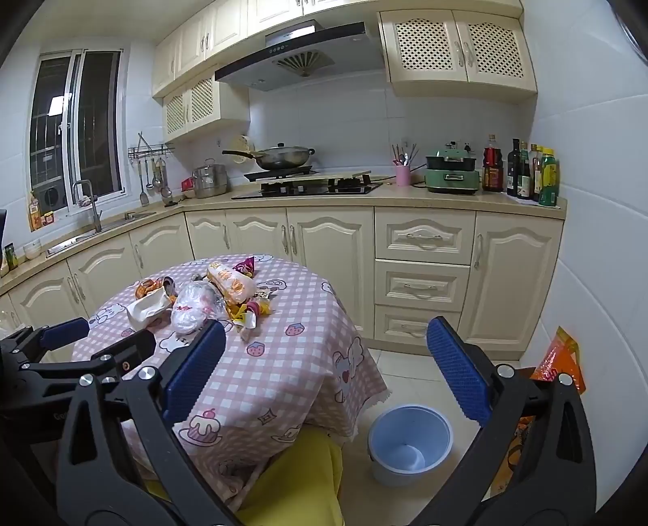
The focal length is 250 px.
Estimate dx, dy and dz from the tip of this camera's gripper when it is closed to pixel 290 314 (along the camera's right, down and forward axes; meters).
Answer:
(-0.059, 0.070, 0.263)

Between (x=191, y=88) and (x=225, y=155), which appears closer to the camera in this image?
(x=191, y=88)

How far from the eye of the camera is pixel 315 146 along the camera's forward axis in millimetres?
1517

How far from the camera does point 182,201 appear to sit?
5.595ft

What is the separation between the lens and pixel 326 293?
0.45 meters

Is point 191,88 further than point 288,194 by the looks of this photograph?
Yes

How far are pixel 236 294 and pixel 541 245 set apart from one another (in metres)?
1.04

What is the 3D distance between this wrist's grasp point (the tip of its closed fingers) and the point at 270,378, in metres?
0.19

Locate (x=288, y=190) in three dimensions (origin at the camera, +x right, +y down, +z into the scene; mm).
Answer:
(-185, -285, 1201)

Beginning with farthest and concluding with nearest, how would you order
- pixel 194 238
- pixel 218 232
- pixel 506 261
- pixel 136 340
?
pixel 194 238, pixel 218 232, pixel 506 261, pixel 136 340

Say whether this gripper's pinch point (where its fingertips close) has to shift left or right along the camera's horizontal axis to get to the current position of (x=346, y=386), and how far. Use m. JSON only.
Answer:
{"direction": "right", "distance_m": 0.029}

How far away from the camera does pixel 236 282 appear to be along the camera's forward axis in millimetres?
396

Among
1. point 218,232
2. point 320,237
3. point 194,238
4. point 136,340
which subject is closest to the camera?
point 136,340

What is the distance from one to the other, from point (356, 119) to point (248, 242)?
3.109ft

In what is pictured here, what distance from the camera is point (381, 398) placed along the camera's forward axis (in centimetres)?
47.9

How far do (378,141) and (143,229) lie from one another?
1.46 meters

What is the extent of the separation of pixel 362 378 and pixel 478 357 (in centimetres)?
42.5

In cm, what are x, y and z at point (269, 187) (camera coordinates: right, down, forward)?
(-32.2, -34.3, 136.3)

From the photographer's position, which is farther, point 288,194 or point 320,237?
point 288,194

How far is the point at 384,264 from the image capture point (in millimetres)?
1016

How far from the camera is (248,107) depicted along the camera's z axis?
1.59m

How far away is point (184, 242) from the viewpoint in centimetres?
143.9

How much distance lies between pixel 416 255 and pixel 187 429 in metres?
0.93

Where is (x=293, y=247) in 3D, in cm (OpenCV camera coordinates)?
(-15.6, -0.7, 116.8)

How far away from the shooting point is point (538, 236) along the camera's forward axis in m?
0.71

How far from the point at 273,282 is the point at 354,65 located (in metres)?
1.34

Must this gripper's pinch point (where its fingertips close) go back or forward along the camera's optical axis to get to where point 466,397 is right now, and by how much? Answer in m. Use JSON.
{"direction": "back", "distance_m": 0.061}
